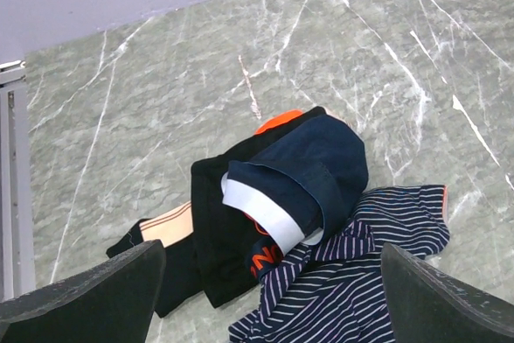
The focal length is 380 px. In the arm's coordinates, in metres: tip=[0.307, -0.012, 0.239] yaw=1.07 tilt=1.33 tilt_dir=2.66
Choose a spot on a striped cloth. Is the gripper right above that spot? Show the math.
Striped cloth: pixel (311, 340)
Where the gripper would land: (295, 320)
Error right in the image ≈ 0.013 m
Error up in the image ≈ -0.013 m
Image right, in the arm's axes = (cos(yaw), sin(yaw)) = (cos(1.07), sin(1.07)) = (0.480, 0.877)
Image up, in the arm's axes = (-sin(yaw), cos(yaw)) = (-0.877, 0.480)
Move = error right * image right + error up * image up = 0.013 * (0.480, 0.877) + (-0.013) * (-0.877, 0.480) = (0.018, 0.005) m
New position = tip + move = (0.307, -0.012) + (0.018, 0.005) = (0.325, -0.007) m
Length of the move = sqrt(0.018^2 + 0.005^2) = 0.019 m
Lined up (within 0.02 m)? 0.019 < 0.02, so yes
